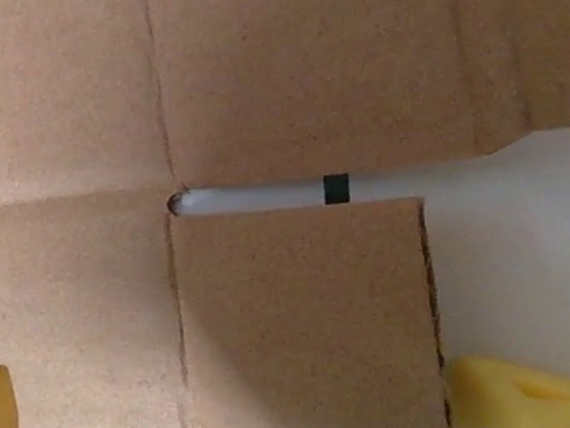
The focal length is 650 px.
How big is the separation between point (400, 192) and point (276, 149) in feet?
0.066

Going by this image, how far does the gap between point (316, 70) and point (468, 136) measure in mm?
24

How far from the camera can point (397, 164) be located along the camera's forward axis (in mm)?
96

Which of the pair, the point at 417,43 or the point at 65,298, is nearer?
the point at 417,43

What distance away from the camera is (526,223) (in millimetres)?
92

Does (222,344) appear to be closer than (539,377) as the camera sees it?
No

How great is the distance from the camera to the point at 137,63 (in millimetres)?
110

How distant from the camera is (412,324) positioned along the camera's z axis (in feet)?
0.317

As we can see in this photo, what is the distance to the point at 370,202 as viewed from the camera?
0.315ft

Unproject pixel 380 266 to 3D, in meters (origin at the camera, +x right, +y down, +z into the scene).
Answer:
(0.014, 0.007, 0.097)

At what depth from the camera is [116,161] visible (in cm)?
11.4

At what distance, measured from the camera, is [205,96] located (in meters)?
0.106

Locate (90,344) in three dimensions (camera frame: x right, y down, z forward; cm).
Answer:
(-3.7, 2.4, 12.2)

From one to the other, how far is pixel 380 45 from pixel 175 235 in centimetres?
4.5

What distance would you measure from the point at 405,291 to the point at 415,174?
17 millimetres

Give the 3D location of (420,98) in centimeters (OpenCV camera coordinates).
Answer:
(1.9, -1.7, 9.4)

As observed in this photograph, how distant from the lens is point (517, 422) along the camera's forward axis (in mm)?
76

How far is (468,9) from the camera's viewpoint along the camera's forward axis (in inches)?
3.56

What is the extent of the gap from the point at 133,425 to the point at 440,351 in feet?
0.191
